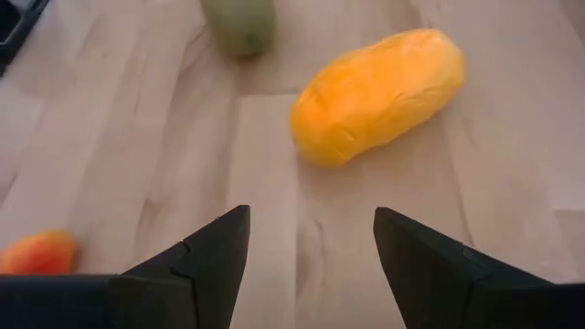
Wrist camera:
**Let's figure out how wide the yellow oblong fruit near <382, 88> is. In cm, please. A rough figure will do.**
5

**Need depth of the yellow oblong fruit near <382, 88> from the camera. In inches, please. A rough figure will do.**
6

